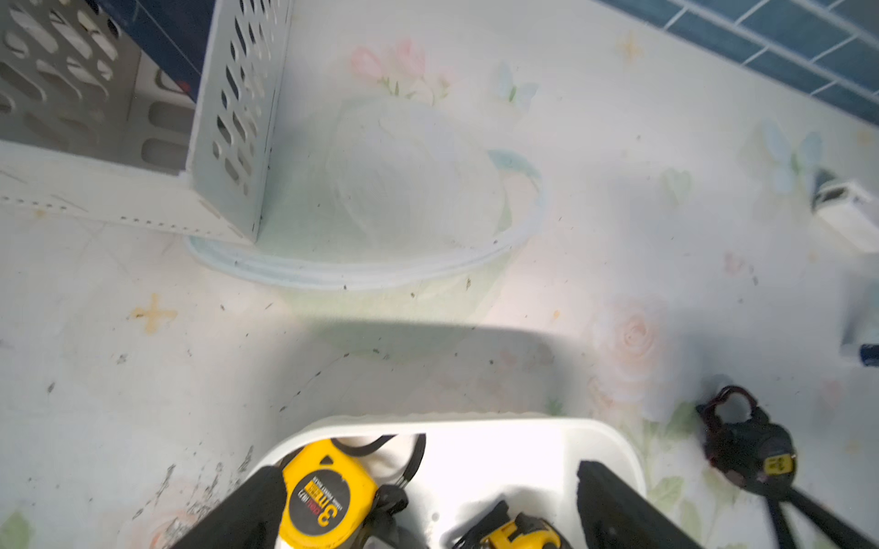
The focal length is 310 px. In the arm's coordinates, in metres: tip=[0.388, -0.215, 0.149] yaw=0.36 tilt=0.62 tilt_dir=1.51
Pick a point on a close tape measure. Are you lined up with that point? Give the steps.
Close tape measure: pixel (331, 487)
Spot straight below the gripper: (378, 386)
Gap right in the image ≈ -0.031 m
Gap up in the image ≈ -0.050 m
Image right, in the arm's axes = (cos(yaw), sin(yaw)) = (cos(0.36), sin(0.36)) = (0.936, 0.352)
Image up, in the arm's axes = (-sin(yaw), cos(yaw)) = (-0.352, 0.936)
Move = gap right * image right + gap up * image up = -0.031 * (0.936, 0.352) + (-0.050) * (-0.352, 0.936) = (-0.011, -0.058) m
Target = tip + move = (0.388, -0.215) + (-0.011, -0.058) = (0.377, -0.273) m
Distance to move = sqrt((-0.011)^2 + (-0.058)^2) = 0.059 m
Lined up (within 0.02 m)? 0.059 >= 0.02, so no
